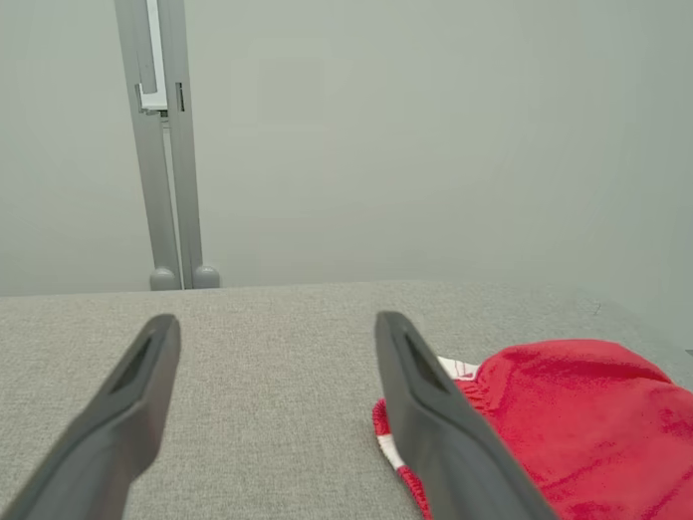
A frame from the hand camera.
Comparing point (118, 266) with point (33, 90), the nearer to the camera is point (33, 90).
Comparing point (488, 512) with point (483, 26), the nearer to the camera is point (488, 512).
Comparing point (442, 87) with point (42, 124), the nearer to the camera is point (42, 124).
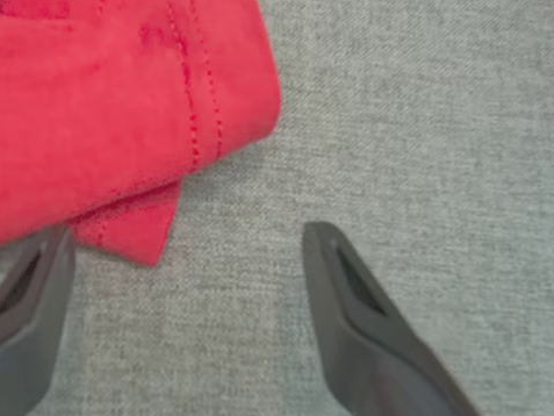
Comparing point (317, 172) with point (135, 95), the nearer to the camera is point (135, 95).
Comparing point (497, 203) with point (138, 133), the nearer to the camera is point (138, 133).
